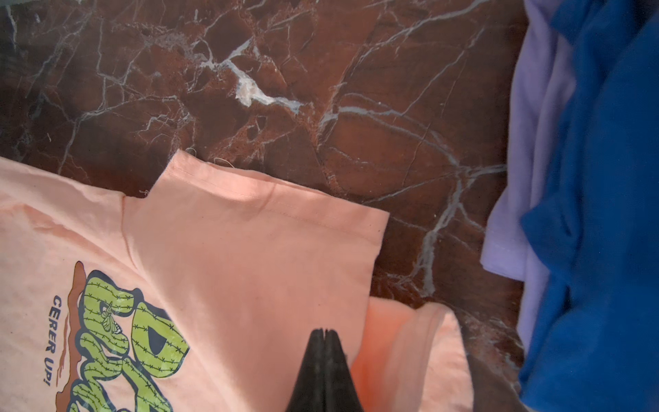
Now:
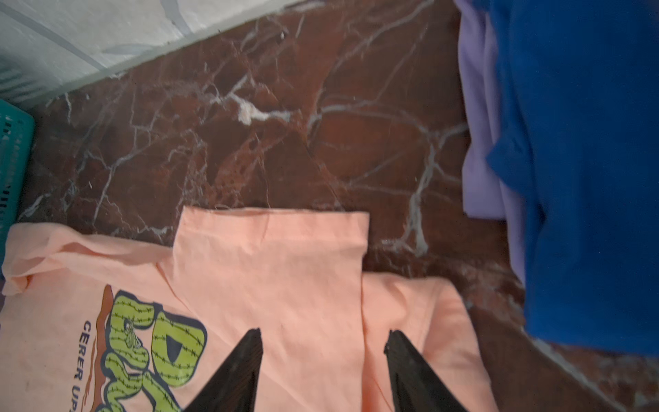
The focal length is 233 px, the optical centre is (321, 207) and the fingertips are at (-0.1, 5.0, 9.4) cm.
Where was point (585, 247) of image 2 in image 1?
[601, 345]
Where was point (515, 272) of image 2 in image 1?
[519, 334]
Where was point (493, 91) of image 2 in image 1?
[547, 142]
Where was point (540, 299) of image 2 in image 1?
[543, 376]
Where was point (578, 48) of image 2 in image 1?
out of view
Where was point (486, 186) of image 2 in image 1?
[512, 245]
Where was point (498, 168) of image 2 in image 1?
[533, 235]
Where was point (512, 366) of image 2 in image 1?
out of view
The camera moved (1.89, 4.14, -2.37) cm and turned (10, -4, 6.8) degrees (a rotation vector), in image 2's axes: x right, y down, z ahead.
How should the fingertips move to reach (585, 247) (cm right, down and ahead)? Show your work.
Match in image 1: (601, 345)
Lens distortion: small
Without the rotation = (601, 345) rotated by (-10, 4, -6.8) degrees = (707, 380)
Disparity in y = 380 - 247 = 133 px
Pixels from centre = 380 - 207 = 173 px
Depth = (focal length * move down - pixels from centre * move ahead) / disparity = (233 * 4.14 - 173 * (-2.37)) / 133 = (964.62 - (-410.01)) / 133 = 1374.63 / 133 = 10.3 cm
Right of the camera = (x - centre x) * depth / focal length = (585 - 321) * 10.3 / 233 = 11.7 cm
Down from the camera = (y - centre y) * depth / focal length = (247 - 207) * 10.3 / 233 = 1.8 cm
From the fingertips = (right, down, depth) - fingertips = (11.7, 1.8, 10.3) - (-0.1, 5.0, 9.4) = (11.8, -3.2, 0.9) cm
Between the fingers? no
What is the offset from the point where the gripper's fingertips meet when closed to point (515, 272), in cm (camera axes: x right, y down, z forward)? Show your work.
Match in image 1: (519, 334)
Lens distortion: small
Without the rotation = (519, 334) rotated by (-10, 4, -6.8) degrees = (595, 373)
Disparity in y = 373 - 272 = 101 px
Pixels from centre = 373 - 207 = 166 px
Depth = (focal length * move down - pixels from centre * move ahead) / disparity = (233 * 4.14 - 166 * (-2.37)) / 101 = (964.62 - (-393.42)) / 101 = 1358.04 / 101 = 13.4 cm
Right of the camera ≈ 11.2 cm
Down from the camera ≈ 3.5 cm
From the fingertips = (right, down, depth) - fingertips = (11.2, 3.5, 13.4) - (-0.1, 5.0, 9.4) = (11.3, -1.5, 4.0) cm
Between the fingers? no
